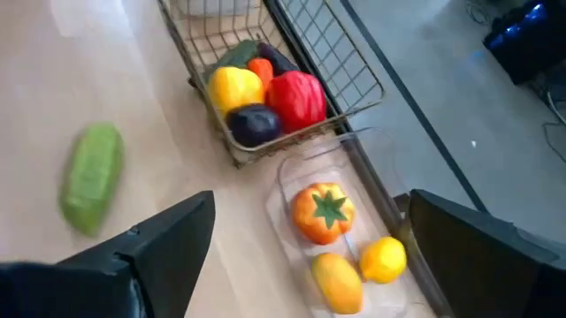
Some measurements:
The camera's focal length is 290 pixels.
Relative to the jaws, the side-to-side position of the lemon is 0.118 m to the right.
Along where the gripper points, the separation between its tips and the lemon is 0.200 m.
